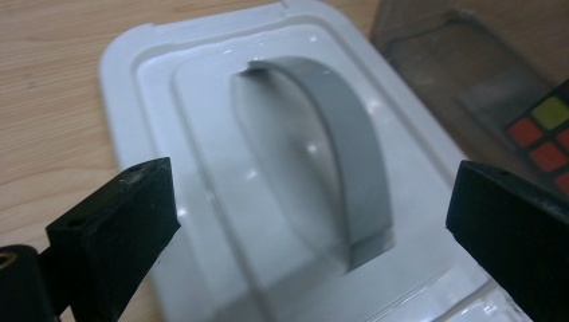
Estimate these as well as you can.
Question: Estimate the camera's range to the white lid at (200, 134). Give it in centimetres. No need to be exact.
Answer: 16

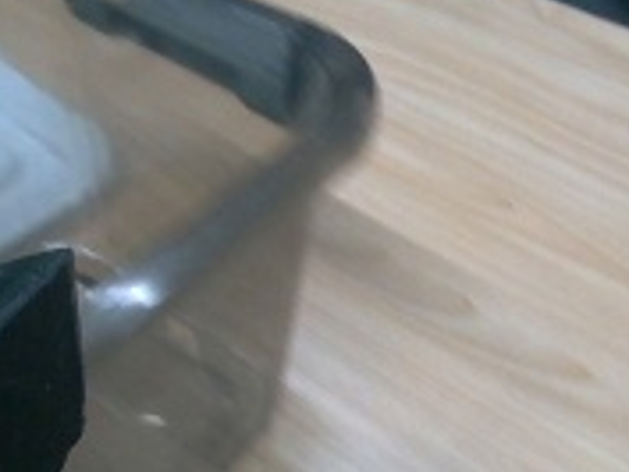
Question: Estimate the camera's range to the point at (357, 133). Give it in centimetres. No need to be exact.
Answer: 17

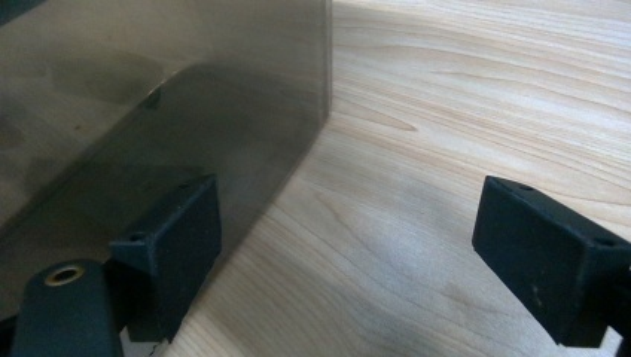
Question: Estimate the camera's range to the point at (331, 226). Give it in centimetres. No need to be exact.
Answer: 14

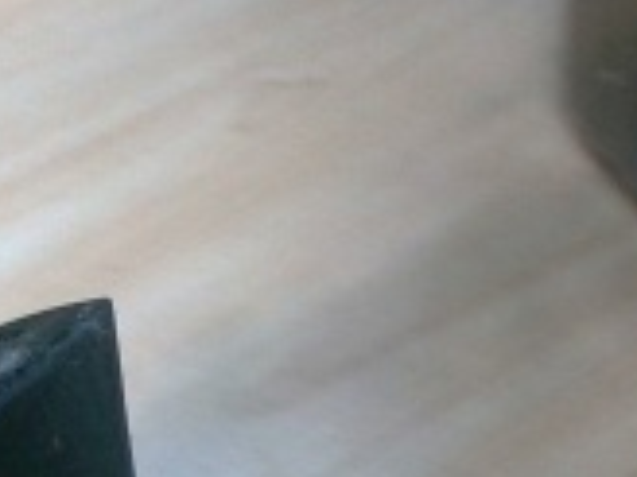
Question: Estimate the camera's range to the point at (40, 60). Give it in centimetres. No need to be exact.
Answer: 20

